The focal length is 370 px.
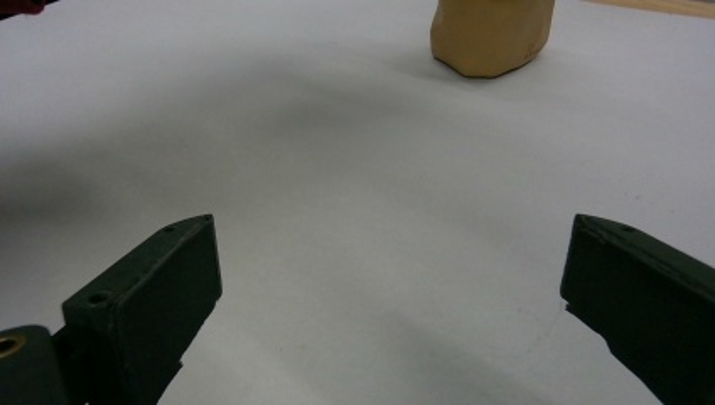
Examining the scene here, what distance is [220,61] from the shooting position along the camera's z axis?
30.9 cm

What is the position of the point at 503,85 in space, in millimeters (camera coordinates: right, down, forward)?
(103, -82, 256)

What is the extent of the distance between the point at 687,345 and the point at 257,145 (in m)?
0.214

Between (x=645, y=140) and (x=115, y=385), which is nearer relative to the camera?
(x=115, y=385)

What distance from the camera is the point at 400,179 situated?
0.202 m

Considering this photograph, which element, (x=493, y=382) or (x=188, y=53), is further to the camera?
(x=188, y=53)

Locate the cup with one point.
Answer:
[491,32]

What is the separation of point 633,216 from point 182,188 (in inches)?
9.26

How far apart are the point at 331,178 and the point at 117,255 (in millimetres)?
115

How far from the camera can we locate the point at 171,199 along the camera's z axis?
0.204 metres

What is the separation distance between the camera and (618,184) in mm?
188

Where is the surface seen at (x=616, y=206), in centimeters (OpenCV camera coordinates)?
(12.8, 0.2, 17.9)

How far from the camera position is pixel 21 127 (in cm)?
26.4

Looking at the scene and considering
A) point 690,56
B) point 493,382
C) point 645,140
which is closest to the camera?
point 493,382

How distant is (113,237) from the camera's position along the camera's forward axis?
0.189 meters

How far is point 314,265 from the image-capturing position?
0.169 metres

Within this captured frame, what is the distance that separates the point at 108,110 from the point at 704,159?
1.250 ft

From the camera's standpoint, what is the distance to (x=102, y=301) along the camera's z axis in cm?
6.0
